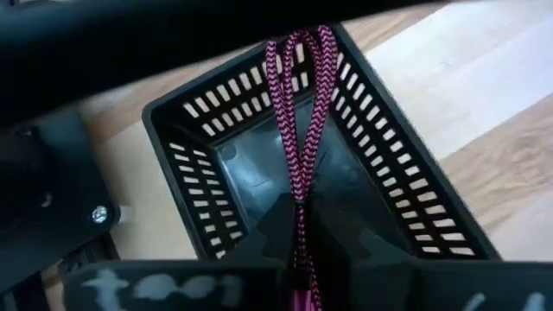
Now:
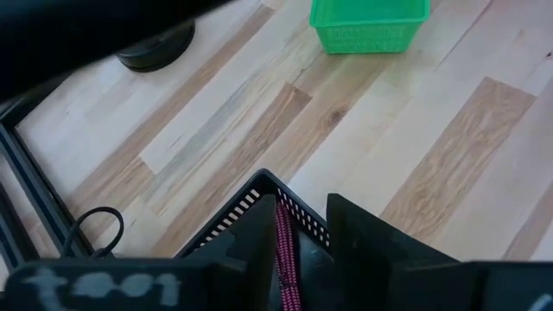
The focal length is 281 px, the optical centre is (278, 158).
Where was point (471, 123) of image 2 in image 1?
out of view
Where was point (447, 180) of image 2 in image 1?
out of view
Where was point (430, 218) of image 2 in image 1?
[526, 178]
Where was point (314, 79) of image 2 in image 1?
out of view
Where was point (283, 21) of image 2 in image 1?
out of view
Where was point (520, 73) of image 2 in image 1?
out of view
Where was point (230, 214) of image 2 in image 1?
[253, 70]
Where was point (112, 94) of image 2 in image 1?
out of view
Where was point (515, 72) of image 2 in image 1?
out of view
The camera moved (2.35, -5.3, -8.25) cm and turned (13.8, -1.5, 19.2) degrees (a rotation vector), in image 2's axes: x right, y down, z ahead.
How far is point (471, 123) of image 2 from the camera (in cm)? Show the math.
Same point in image 1: out of view, so can't triangulate
Estimated depth ≈ 26.8 cm
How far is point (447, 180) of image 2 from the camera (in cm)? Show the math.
Same point in image 1: out of view, so can't triangulate
Estimated depth ≈ 25.4 cm
